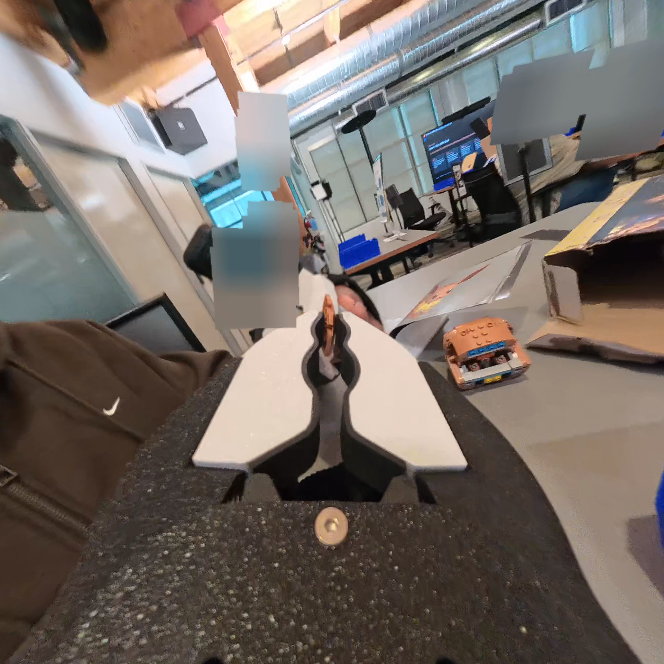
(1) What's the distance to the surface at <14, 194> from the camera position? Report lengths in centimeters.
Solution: 189.7
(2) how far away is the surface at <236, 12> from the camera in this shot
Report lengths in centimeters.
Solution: 241.5
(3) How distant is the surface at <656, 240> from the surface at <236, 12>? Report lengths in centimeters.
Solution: 358.7
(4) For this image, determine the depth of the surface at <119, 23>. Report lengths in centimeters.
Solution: 233.2
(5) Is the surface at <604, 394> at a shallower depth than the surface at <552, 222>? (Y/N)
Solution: Y
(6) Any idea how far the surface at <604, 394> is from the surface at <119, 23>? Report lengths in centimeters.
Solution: 391.9
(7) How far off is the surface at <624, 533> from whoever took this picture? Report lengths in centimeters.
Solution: 14.7
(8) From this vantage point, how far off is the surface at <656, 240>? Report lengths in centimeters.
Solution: 34.3
